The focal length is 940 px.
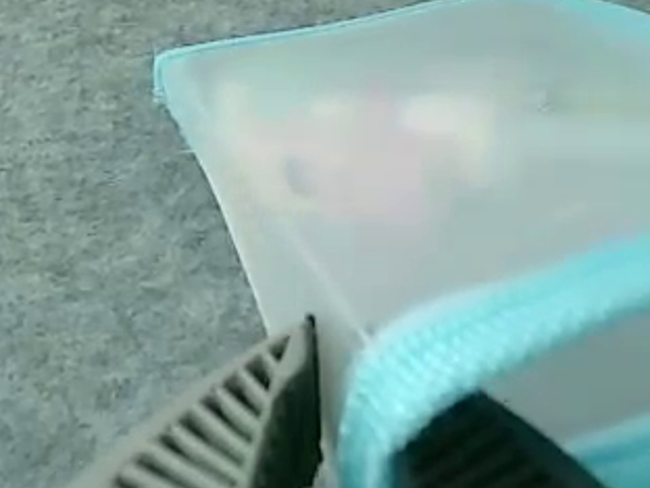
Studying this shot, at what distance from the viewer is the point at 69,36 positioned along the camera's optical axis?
11.25 inches

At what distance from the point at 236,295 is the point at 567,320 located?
0.442 ft

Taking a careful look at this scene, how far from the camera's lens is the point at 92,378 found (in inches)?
8.86

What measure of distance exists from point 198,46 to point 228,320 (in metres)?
0.084

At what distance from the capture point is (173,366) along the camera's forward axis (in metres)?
0.223

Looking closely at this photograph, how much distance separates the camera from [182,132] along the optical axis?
0.241 meters

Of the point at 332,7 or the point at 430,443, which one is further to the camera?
the point at 332,7

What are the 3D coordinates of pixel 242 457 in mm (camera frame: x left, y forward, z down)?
(9, 104, 23)

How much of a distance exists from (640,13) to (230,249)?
0.129m

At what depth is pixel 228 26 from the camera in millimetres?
280

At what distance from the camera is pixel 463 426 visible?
0.109 metres

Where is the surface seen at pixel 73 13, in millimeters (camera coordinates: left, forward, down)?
(76, 291, -70)

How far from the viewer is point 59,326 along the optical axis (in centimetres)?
23.4

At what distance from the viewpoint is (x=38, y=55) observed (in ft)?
0.929

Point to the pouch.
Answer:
(588, 188)

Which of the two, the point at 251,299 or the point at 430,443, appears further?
the point at 251,299

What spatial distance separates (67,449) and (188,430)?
0.384 ft
